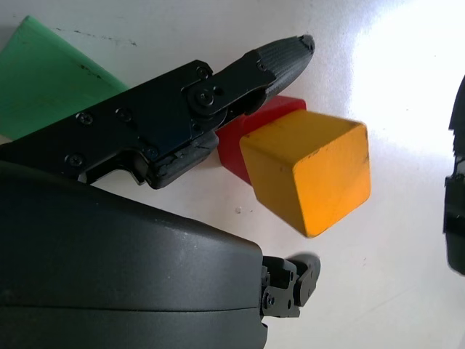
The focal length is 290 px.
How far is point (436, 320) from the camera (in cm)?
55.4
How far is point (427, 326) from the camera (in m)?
0.543
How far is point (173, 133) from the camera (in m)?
0.085
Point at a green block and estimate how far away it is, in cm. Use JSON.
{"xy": [51, 81], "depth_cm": 11.7}
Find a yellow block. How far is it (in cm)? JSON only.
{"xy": [307, 159], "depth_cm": 13.0}
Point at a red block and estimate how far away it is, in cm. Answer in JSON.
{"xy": [280, 105], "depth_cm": 17.1}
